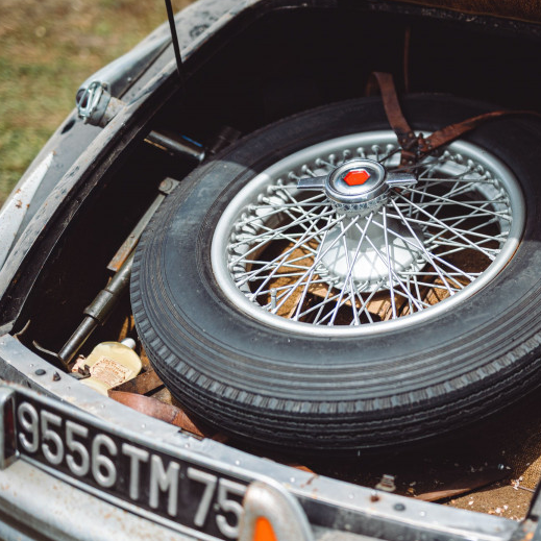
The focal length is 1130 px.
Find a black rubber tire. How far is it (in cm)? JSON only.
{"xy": [389, 362], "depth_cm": 153.8}
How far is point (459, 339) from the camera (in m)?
1.55
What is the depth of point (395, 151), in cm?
194.9
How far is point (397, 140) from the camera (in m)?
1.94
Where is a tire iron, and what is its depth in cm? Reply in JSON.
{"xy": [111, 288], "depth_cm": 192.0}
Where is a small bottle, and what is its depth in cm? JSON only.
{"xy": [112, 365], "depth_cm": 185.7}
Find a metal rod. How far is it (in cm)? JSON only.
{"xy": [176, 145], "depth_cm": 202.6}
